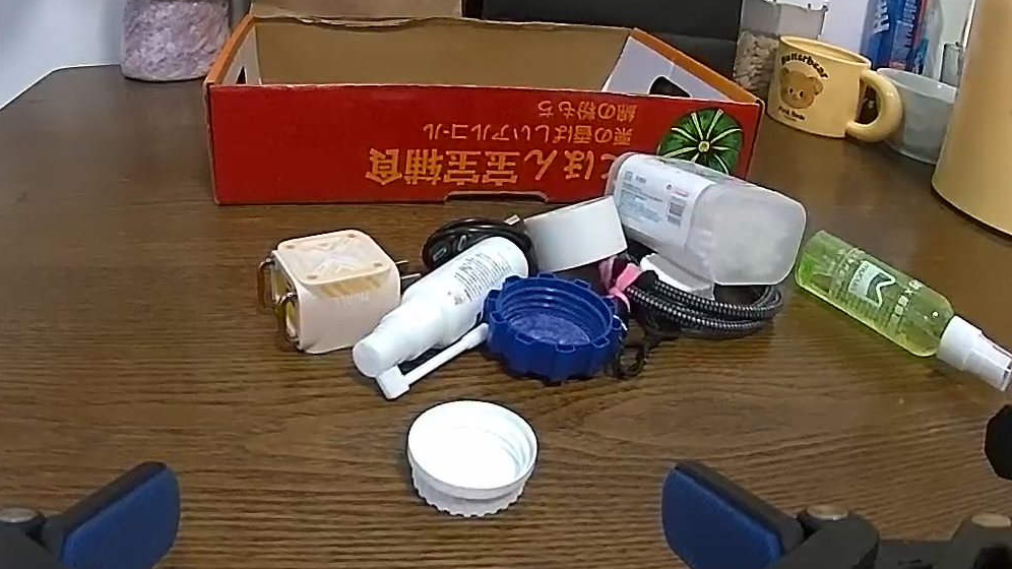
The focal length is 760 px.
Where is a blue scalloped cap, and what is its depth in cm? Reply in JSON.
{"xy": [554, 330], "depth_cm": 30.0}
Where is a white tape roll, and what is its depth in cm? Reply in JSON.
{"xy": [576, 234], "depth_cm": 33.8}
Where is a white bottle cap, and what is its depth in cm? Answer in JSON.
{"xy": [965, 349], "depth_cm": 28.6}
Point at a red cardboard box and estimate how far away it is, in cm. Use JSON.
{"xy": [446, 106], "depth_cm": 40.1}
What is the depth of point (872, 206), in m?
0.48
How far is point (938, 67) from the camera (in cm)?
74.5
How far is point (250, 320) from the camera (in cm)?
31.9
